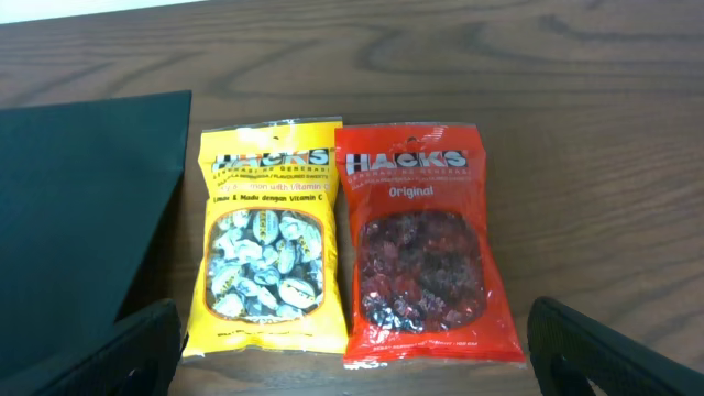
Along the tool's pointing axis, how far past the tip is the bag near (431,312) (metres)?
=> 0.102 m more.
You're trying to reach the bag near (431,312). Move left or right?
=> The bag near (431,312)? right.
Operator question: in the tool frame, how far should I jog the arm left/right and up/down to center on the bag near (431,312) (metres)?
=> Move the gripper 0.052 m right and 0.089 m down.
